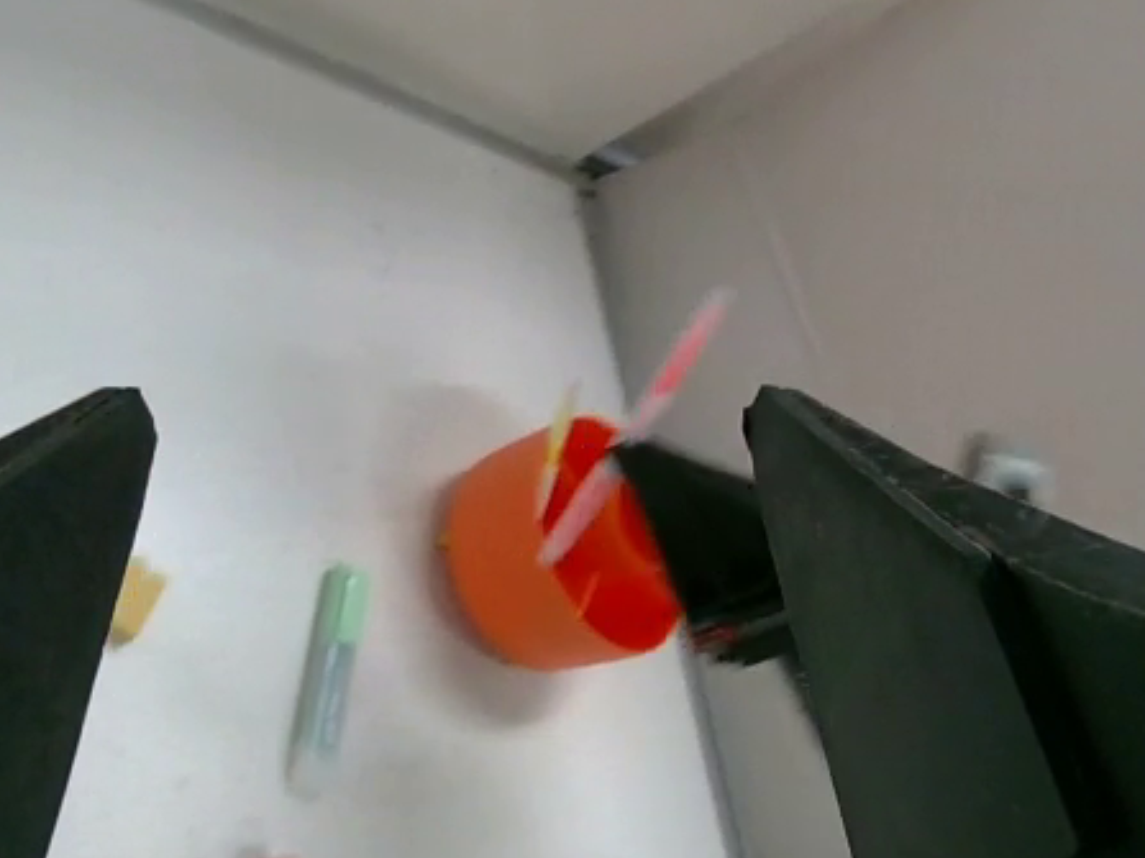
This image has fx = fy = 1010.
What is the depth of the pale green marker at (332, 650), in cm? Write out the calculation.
Actual span ≈ 11.6 cm
Edge pixels: (305, 794), (349, 568)
Span in pixels = √((349 - 305)² + (794 - 568)²) = 230 px
Depth = focal length · actual span / span in pixels = 1010 · 11.6 / 230 = 50.9 cm
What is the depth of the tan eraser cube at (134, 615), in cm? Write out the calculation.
Actual span ≈ 3.5 cm
Edge pixels: (127, 642), (149, 566)
Span in pixels = √((149 - 127)² + (642 - 566)²) = 79 px
Depth = focal length · actual span / span in pixels = 1010 · 3.5 / 79 = 44.7 cm
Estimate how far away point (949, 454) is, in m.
0.761
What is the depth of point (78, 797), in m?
0.424
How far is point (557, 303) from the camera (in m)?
0.851
